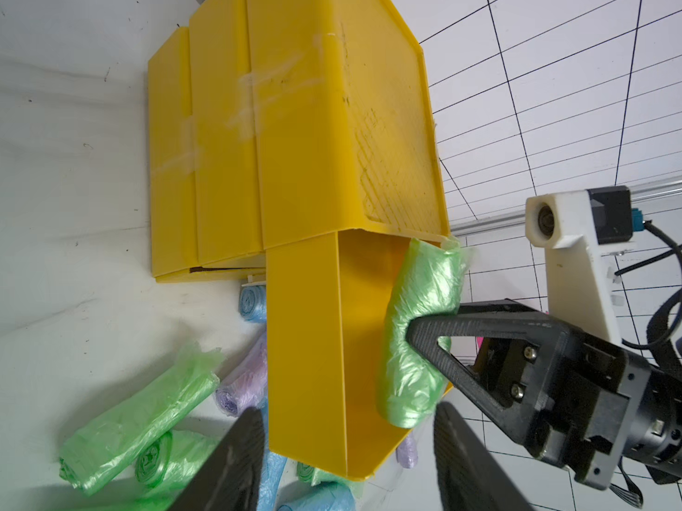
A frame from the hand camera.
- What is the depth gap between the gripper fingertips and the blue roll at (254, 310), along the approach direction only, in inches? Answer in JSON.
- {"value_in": 8.3}
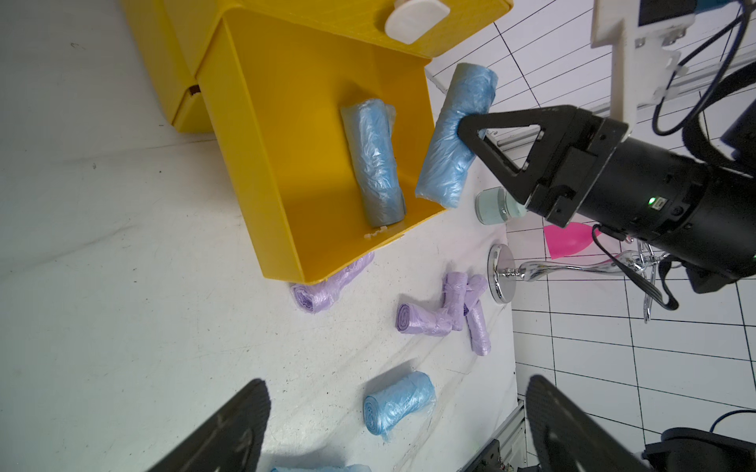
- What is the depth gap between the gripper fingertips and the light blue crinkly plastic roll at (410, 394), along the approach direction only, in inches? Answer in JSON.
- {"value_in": 6.5}
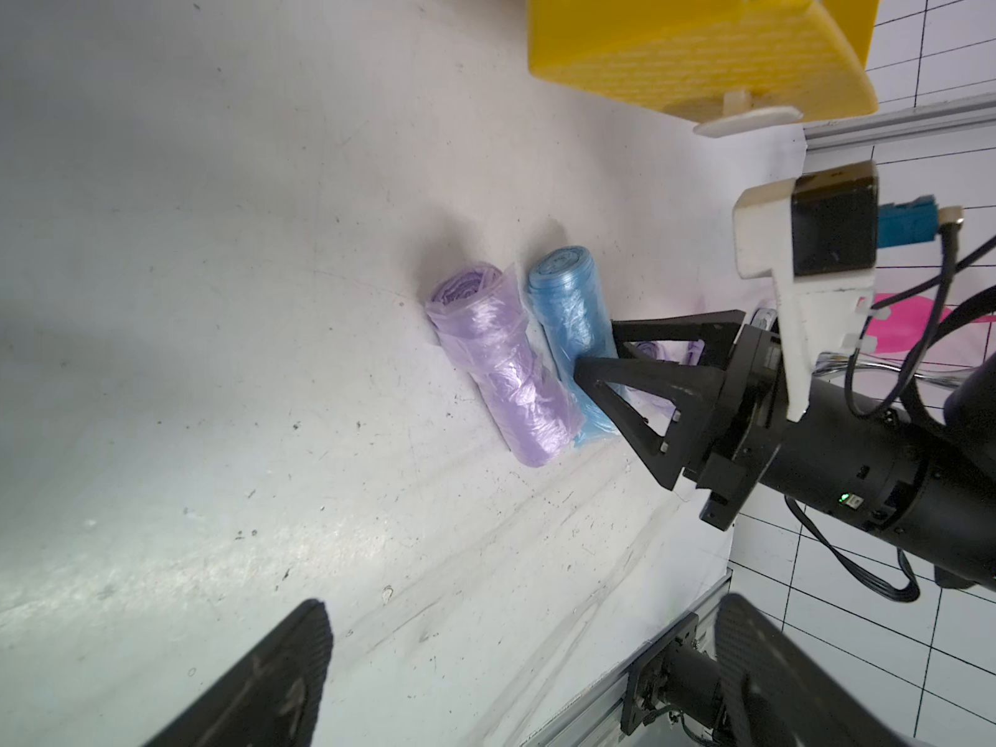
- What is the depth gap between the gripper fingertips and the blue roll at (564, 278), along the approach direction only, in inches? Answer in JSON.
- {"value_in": 6.0}
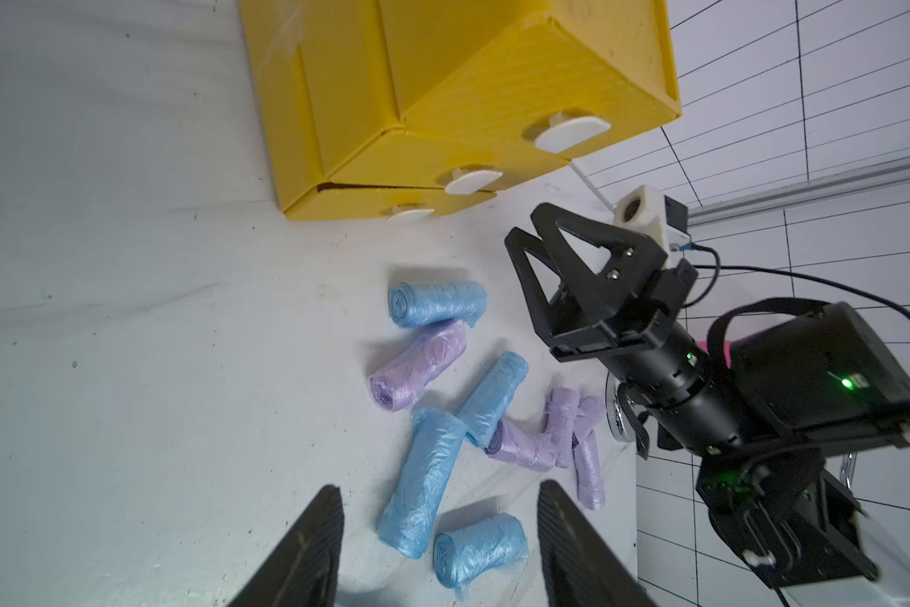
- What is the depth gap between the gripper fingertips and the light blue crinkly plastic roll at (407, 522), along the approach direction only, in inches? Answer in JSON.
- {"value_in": 4.4}
